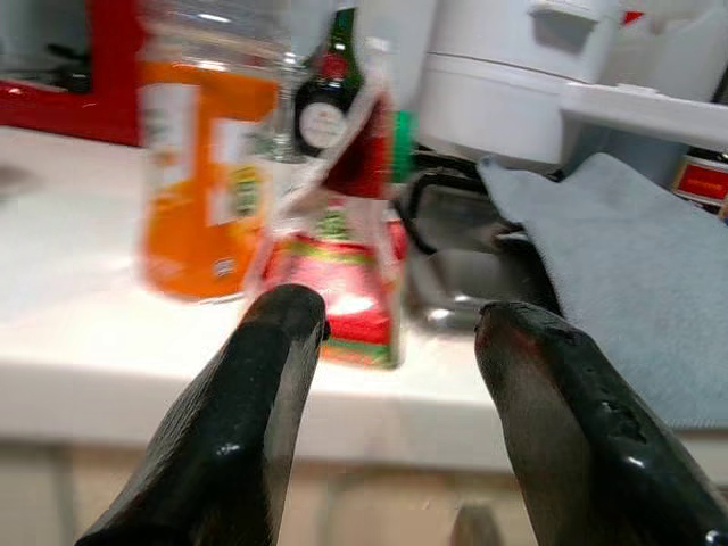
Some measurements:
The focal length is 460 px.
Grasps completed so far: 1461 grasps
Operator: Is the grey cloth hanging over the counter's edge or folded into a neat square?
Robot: It is draped loosely and hangs over the counter's edge.
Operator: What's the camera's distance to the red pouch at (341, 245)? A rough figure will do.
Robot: 188 millimetres
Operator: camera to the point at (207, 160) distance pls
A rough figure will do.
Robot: 182 millimetres
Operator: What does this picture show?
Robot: A black two-fingered gripper faces a white counter crowded with bottles, a red packet, a grey cloth and a white appliance.
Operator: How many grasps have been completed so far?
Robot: 1461 grasps
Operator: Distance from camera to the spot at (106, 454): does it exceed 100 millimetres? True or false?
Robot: True
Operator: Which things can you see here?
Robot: I can see a clear bottle with an orange label, a dark green bottle, a red packet, a grey cloth, a metal item, a white appliance and two black gripper fingers.
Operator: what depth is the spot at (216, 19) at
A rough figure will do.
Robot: 168 millimetres
